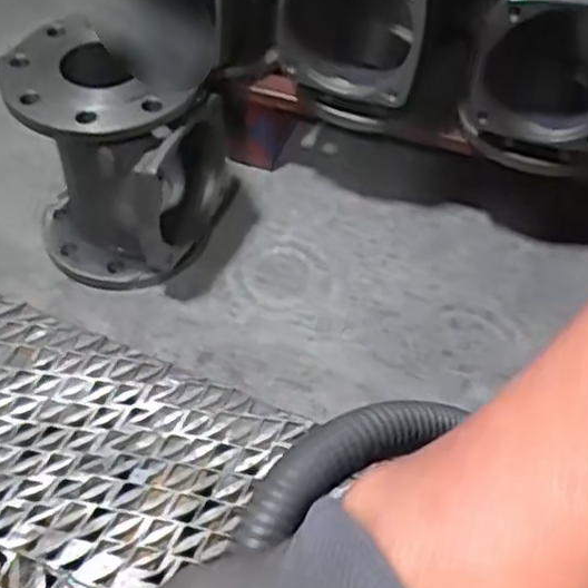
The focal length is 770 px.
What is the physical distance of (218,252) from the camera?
0.90 m

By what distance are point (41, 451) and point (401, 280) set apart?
20.06 inches

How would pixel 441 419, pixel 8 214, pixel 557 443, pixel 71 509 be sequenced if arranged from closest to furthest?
pixel 557 443 < pixel 441 419 < pixel 71 509 < pixel 8 214

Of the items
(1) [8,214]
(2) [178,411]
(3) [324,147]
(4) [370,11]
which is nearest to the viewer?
(2) [178,411]

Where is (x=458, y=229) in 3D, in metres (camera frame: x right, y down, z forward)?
(0.211, -0.082, 0.990)

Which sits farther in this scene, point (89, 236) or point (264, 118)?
point (264, 118)

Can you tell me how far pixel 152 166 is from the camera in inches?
28.33

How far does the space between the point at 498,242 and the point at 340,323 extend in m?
0.26

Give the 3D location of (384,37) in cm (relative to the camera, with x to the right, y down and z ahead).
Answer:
(10.5, -29.6, 90.5)

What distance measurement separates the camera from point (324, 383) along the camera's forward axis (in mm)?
808

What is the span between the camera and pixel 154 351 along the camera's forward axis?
0.81 m

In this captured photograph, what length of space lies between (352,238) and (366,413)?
69.8cm

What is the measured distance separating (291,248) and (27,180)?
334mm

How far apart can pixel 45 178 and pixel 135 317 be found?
245 mm

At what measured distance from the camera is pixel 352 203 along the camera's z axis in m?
0.99

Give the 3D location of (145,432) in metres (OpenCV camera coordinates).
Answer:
(-0.103, 0.097, 0.534)

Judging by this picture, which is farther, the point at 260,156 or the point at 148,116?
the point at 260,156

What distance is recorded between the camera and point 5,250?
894 millimetres

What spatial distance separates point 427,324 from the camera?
87.8 cm

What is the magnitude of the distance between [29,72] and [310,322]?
0.38 m

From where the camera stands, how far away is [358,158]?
0.99m

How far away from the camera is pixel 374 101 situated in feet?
2.75

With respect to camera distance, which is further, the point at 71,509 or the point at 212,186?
the point at 212,186
